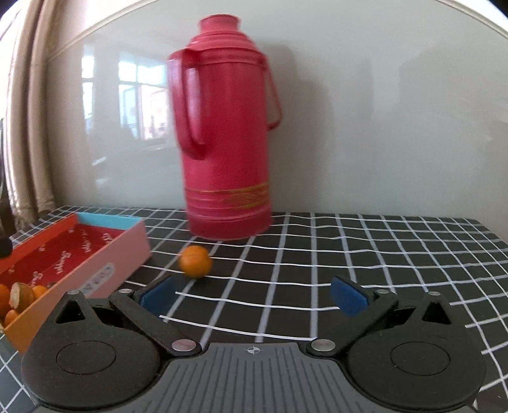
Locate a red flask and estimate the distance from the camera (metres).
=> x=225, y=133, 0.305m
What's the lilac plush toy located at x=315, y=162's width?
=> I don't see a lilac plush toy.
Is the small orange located at x=194, y=261 more than 0.05m in width?
=> no
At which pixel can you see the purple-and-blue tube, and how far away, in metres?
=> I don't see the purple-and-blue tube anywhere in the frame.
